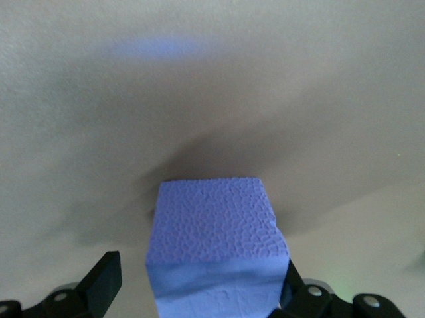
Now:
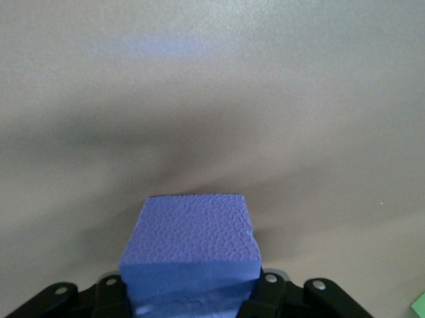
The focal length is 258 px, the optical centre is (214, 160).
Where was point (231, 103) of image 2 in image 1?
[223, 61]
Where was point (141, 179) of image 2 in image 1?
[136, 157]
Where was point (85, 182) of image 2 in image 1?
[78, 167]
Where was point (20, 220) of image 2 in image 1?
[23, 211]
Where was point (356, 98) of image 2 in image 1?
[371, 37]
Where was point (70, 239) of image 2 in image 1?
[76, 224]
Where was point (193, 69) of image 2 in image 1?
[173, 26]
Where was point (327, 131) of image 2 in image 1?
[337, 81]
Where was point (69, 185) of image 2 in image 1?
[63, 173]
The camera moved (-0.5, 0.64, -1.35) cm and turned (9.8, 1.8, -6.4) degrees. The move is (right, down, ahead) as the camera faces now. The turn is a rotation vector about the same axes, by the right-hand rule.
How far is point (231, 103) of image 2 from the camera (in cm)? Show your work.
Same point in image 1: (223, 61)
Lens distortion: small
Corrected for the turn = (223, 61) rotated by (-9.8, -1.8, 6.4) degrees = (223, 110)
Shift in x = 223 − 231 = -8 px, too small to triangulate
Estimated depth ≈ 13.8 cm
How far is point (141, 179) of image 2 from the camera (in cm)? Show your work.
Same point in image 1: (136, 157)
Lens distortion: small
Corrected for the turn = (136, 157) rotated by (-9.8, -1.8, 6.4) degrees = (125, 192)
Shift in x = 125 − 141 = -16 px
Pixels from centre = 125 − 214 = -89 px
Depth = (focal length × move right − pixels from centre × move ahead) / shift = (258 × (-0.5) − (-89) × (-1.35)) / (-16) = (-129 − 120.15) / (-16) = -249.15 / (-16) = 15.6 cm
